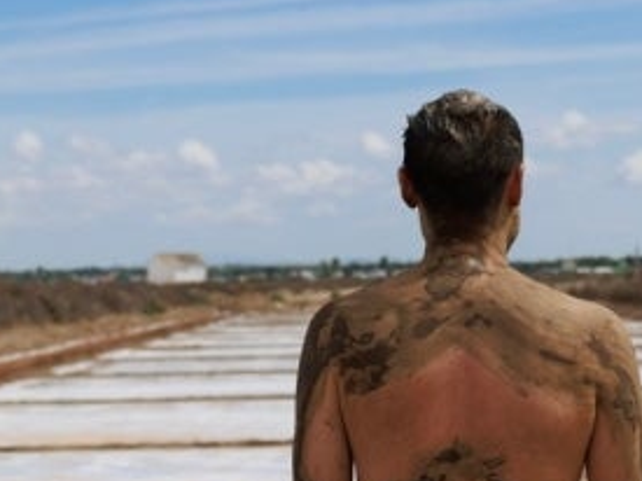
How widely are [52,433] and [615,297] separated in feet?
164

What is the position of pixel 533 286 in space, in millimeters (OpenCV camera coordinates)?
(307, 65, 2302)

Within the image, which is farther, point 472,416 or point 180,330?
point 180,330

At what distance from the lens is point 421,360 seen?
2.18 m

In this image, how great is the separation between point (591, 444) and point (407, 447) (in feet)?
0.86

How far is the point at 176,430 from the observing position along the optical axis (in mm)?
15889

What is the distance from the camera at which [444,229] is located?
7.44 feet

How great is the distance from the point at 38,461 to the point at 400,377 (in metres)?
11.9

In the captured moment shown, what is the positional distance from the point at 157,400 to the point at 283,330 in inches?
912

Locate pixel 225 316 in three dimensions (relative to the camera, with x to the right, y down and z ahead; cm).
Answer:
(-350, 280, 5923)

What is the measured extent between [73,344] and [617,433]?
31.3m

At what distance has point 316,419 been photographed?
224cm

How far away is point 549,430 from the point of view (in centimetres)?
217

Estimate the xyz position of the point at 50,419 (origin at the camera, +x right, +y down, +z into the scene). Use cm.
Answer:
(-296, 196, 1770)

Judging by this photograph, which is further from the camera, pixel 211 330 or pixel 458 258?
pixel 211 330

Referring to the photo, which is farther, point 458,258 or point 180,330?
point 180,330

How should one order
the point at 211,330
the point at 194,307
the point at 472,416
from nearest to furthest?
the point at 472,416 → the point at 211,330 → the point at 194,307

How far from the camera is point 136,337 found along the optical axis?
39.5 meters

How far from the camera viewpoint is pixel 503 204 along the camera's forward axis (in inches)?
89.4

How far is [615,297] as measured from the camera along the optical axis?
2516 inches

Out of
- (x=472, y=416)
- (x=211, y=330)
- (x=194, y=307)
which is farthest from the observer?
(x=194, y=307)

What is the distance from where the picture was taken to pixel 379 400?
2197 millimetres

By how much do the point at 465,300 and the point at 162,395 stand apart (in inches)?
733
